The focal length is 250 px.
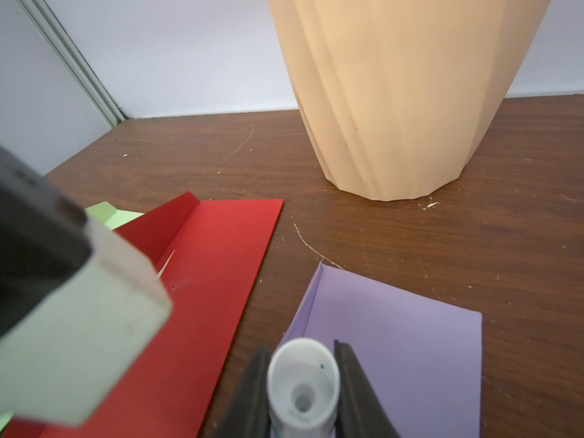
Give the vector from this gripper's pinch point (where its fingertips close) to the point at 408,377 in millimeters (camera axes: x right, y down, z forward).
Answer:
(74, 44, 61)

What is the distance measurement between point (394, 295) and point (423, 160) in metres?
0.110

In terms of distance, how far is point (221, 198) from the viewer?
32.1cm

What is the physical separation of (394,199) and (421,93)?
0.342 feet

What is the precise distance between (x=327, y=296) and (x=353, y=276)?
27mm

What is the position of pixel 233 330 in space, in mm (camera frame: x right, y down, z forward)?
(-48, 85, 198)

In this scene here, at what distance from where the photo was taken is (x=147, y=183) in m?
0.396

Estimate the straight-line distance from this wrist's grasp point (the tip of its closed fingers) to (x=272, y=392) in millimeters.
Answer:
31

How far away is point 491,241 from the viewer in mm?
198

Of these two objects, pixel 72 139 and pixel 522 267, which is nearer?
pixel 522 267

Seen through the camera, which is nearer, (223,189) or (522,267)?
(522,267)

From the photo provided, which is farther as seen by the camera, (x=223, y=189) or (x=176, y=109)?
(x=176, y=109)

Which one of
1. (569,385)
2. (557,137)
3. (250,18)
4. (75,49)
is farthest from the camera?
(75,49)

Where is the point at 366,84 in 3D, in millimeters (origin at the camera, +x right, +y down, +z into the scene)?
(51, -85, 164)

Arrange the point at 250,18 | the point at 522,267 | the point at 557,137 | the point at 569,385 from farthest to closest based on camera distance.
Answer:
the point at 250,18, the point at 557,137, the point at 522,267, the point at 569,385

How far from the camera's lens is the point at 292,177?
316 millimetres

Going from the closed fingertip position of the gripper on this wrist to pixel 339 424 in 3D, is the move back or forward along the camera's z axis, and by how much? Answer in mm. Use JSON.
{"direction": "back", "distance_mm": 28}

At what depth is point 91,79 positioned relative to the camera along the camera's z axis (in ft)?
1.885

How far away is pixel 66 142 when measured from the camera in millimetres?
553

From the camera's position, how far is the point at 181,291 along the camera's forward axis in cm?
23.4

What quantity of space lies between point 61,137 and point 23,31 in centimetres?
18.2

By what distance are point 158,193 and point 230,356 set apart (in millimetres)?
271

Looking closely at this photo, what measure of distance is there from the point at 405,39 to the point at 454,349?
18.3 cm

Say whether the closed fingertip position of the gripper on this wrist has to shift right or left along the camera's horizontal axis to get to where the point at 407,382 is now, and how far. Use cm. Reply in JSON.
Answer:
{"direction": "right", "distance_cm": 7.3}

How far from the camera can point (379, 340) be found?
0.563 ft

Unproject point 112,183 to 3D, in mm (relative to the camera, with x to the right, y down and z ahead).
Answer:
(-309, -57, 419)

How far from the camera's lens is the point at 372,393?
6.8cm
